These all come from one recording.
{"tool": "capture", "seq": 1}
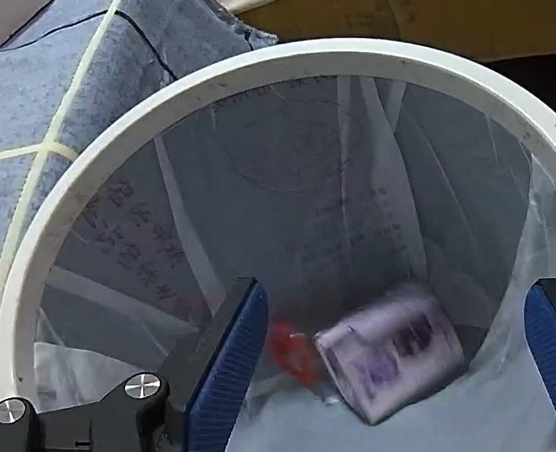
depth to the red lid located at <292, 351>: 289 mm
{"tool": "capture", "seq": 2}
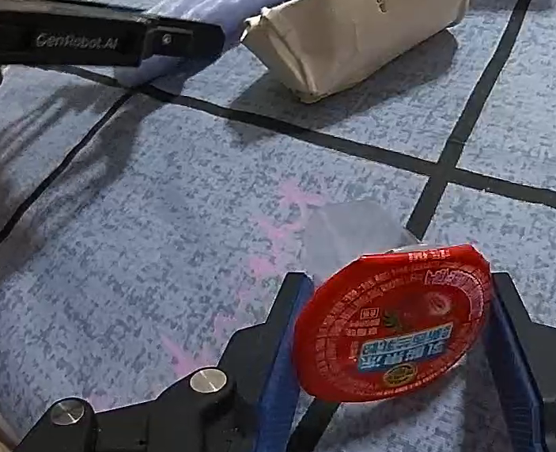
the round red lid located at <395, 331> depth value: 96 mm
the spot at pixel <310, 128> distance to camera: 182 mm
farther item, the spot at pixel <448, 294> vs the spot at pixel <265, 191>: the spot at pixel <265, 191>
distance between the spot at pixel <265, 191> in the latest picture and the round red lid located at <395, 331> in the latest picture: 84 mm
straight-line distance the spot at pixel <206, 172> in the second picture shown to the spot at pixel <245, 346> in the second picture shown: 100 mm
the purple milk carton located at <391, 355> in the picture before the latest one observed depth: 256 mm
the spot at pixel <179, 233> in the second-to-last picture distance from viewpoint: 268 mm
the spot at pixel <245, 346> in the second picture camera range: 95 mm
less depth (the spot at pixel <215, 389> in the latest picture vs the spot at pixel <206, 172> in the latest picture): the spot at pixel <215, 389> in the latest picture
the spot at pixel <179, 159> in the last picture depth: 192 mm
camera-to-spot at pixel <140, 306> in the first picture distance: 254 mm
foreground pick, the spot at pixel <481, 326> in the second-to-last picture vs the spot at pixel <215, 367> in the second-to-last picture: the spot at pixel <215, 367> in the second-to-last picture
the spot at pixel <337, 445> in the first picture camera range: 241 mm
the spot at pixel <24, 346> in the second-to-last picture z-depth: 176 mm
